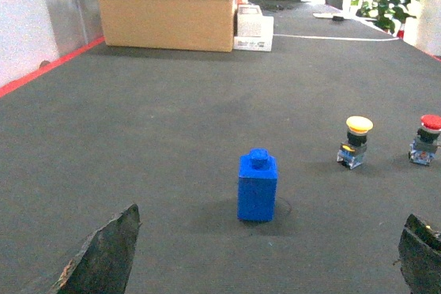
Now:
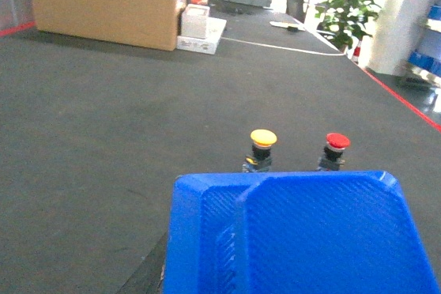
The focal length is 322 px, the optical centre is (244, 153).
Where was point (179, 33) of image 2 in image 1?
[235, 34]
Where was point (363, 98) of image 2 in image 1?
[433, 80]
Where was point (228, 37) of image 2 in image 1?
[278, 33]
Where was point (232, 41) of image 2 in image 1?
[283, 37]
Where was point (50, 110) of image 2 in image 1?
[142, 115]
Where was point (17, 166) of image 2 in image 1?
[132, 166]
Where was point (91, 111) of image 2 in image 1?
[177, 114]
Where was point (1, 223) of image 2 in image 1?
hidden
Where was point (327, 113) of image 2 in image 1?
[401, 97]
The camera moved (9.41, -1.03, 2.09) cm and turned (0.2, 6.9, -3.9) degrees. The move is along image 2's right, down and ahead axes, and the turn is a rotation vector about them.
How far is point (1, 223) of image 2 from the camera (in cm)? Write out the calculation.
Same point in image 1: hidden, so can't triangulate
Estimated depth: about 38.0 cm
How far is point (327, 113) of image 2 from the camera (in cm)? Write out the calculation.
Same point in image 1: (401, 97)
Lens distortion: small
With the camera's turn undone = (401, 97) rotated by (-0.2, -6.9, 3.9) degrees = (359, 110)
Disparity in x = 359 - 327 = 32 px
Pixels from centre = 359 - 244 = 115 px
Depth = (focal length * move right - pixels from centre * move ahead) / disparity = (322 * 9.41 - 115 * 2.09) / 32 = (3030.02 - 240.35) / 32 = 2789.67 / 32 = 87.2 cm
